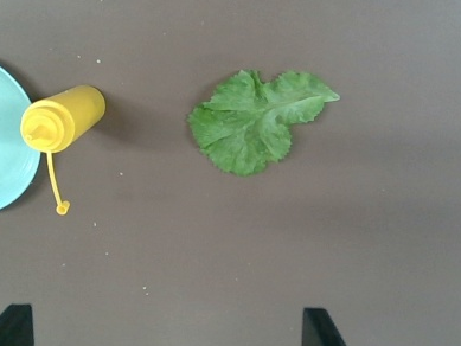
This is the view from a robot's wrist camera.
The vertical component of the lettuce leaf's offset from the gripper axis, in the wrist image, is 4.3cm up.
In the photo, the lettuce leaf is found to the right of the gripper.
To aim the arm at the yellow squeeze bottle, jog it 11.1cm left and 6.0cm up.
